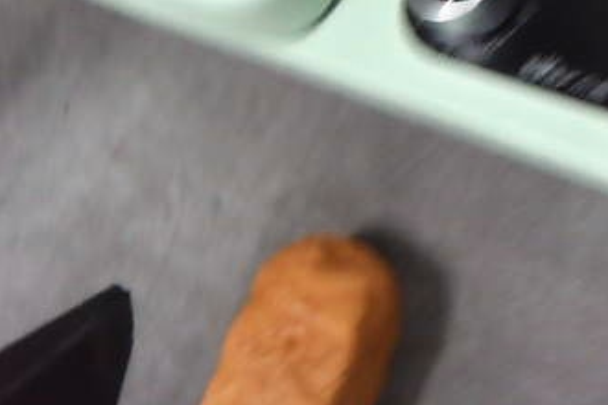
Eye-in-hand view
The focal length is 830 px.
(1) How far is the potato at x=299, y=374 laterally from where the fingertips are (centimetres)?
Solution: Left 3.2 centimetres.
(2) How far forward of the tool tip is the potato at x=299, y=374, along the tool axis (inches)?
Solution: Roughly 4.7 inches.
